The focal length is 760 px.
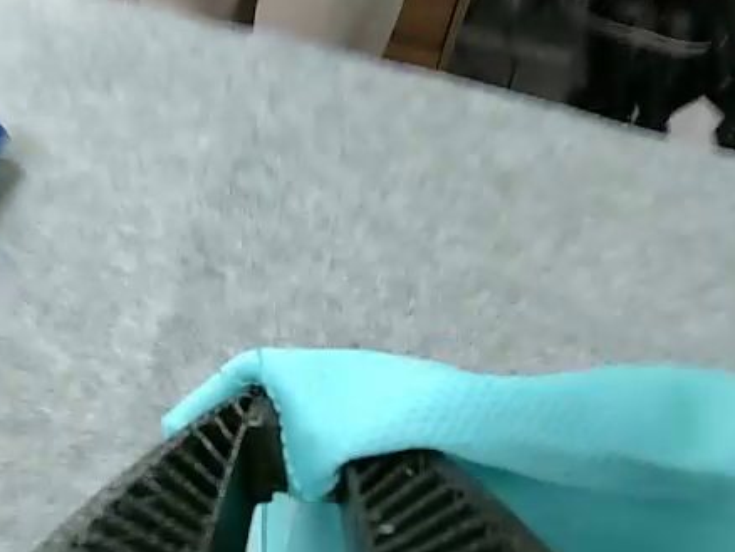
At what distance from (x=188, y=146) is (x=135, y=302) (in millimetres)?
109

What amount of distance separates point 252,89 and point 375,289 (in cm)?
15.8

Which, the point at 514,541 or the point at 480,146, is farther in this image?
the point at 480,146

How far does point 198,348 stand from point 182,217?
0.082m

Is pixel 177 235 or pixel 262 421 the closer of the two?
pixel 262 421

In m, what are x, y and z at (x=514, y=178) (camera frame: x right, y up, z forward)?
(0.085, 0.057, 0.450)

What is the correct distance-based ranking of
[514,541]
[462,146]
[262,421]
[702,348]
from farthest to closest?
[462,146]
[702,348]
[262,421]
[514,541]

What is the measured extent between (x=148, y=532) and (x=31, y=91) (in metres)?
0.419

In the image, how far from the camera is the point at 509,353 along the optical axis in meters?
0.389

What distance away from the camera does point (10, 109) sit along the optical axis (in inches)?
17.13

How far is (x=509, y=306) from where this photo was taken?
0.404 metres

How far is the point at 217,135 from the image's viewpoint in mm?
444

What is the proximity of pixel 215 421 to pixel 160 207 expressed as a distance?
0.316 metres

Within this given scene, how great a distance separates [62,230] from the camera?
395 millimetres

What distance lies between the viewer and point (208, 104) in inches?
17.96

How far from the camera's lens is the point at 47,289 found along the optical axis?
0.373 meters

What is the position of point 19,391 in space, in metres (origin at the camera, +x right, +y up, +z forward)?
(-0.158, -0.053, 0.340)

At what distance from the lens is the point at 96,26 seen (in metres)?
0.482

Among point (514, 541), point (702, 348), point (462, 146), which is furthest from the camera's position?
point (462, 146)

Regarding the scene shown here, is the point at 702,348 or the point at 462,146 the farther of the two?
the point at 462,146

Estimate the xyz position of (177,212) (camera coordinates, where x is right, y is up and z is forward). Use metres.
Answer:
(-0.104, 0.035, 0.410)

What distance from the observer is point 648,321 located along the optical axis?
40.5cm

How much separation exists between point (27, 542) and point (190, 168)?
213 millimetres
